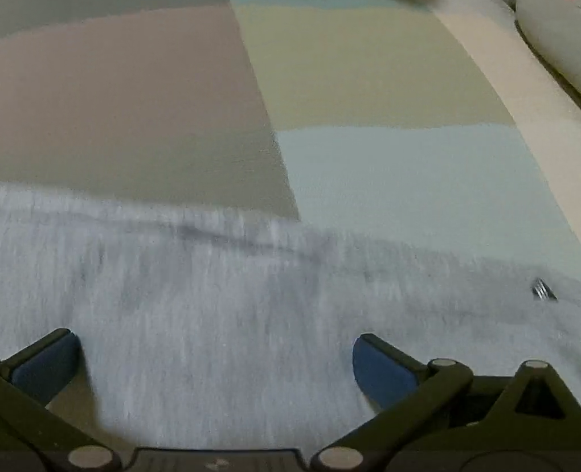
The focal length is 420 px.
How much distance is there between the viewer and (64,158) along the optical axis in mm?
175

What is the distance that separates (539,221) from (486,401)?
16.5 centimetres

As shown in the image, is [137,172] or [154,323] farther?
[137,172]

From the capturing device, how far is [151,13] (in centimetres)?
24.5

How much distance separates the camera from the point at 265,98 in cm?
21.6

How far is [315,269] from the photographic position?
167 mm

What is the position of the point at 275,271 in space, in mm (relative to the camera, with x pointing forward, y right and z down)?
(163, -6, 14)

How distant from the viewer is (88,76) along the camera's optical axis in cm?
20.6

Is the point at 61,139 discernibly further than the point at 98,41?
No

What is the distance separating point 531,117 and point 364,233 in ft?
0.60

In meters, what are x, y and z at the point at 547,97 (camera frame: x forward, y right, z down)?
(0.283, 0.211, -0.108)

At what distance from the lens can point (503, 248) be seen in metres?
0.19

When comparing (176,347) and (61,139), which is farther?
(61,139)

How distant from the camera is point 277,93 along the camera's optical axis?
22.0 cm

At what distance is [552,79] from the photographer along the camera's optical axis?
30.3cm

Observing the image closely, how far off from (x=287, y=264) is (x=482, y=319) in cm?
8.9

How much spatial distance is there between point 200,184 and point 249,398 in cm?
9.3
